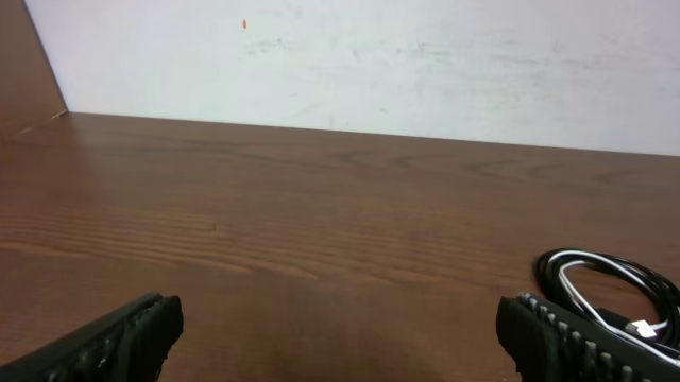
Who's farther from the camera here, the white wall at pixel (426,64) or the point at (90,206)? The white wall at pixel (426,64)
what depth is the point at (571,31) at
Measure in centimeters. Roughly 51cm
Determine the distance from the point at (559,362) to the white wall at pixel (426,64). Measure in centimeters. Roughly 54cm
is the point at (353,118) closer than 130cm to the camera
Answer yes or no. Yes
What's the as-the-crow-flies distance from the point at (353,118) to the point at (142,242) (centimeters)? Roughly 38cm
Measured from the camera, is the point at (646,45) farther than the point at (142,242)? Answer yes or no. Yes
Report the depth value at the point at (522,339). Measure in centimeters. Roughly 8cm
Work out how far the point at (559,362) is from the camera's viewpoint. Measure in centimeters. Roughly 7cm
